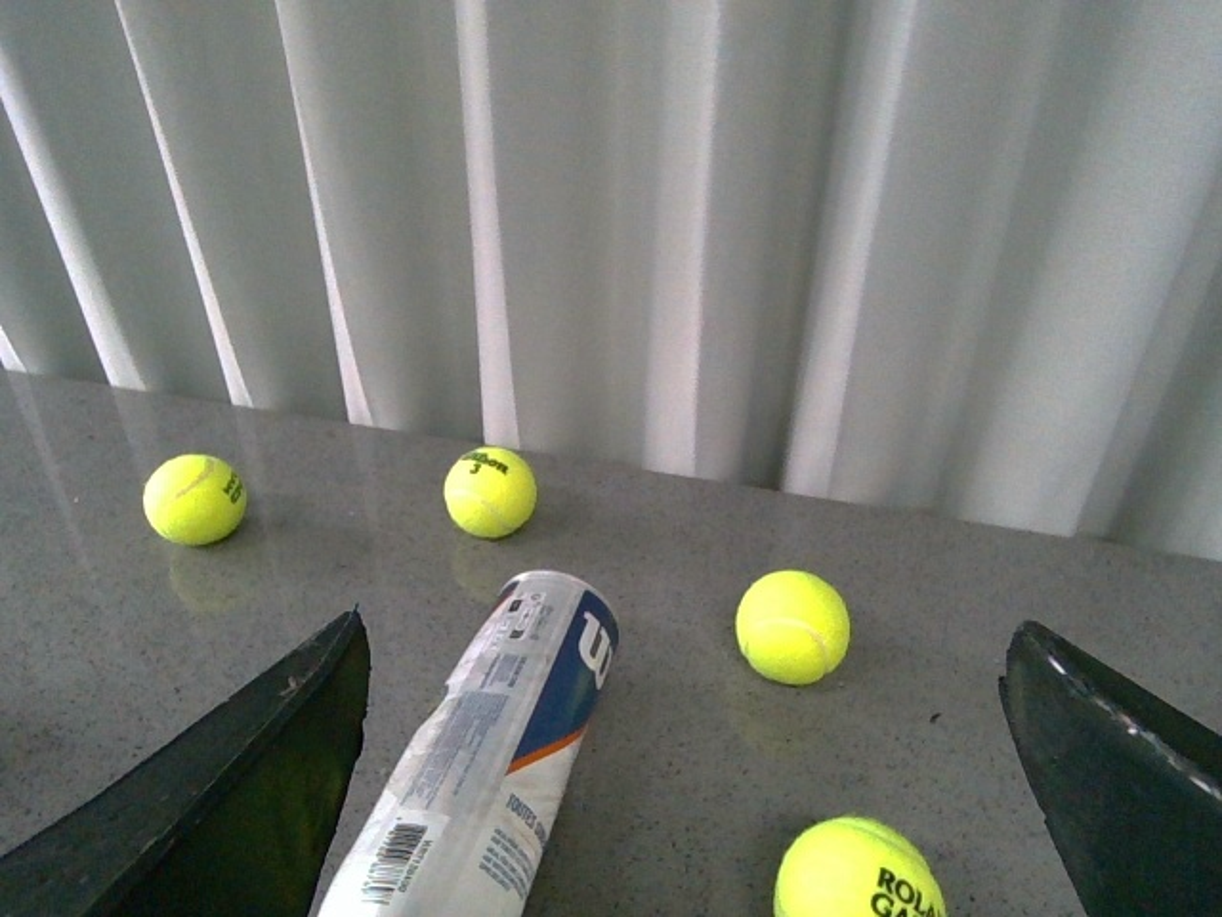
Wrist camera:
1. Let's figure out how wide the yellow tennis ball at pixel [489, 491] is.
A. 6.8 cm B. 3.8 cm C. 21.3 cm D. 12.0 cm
A. 6.8 cm
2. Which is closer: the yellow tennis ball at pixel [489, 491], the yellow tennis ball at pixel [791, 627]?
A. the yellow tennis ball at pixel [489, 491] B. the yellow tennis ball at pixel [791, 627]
B. the yellow tennis ball at pixel [791, 627]
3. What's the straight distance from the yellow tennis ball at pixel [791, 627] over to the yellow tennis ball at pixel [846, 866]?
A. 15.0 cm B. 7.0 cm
A. 15.0 cm
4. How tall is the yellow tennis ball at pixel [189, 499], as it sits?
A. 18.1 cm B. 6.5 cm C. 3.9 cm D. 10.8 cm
B. 6.5 cm
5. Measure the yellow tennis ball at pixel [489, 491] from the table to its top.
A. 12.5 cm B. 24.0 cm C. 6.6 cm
C. 6.6 cm
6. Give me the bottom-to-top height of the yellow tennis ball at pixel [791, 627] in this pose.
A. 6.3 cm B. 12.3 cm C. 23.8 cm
A. 6.3 cm
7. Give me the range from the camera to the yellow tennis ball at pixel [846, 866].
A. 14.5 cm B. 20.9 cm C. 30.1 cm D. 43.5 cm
C. 30.1 cm
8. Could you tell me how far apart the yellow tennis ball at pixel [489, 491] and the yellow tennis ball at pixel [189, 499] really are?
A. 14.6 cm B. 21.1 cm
B. 21.1 cm
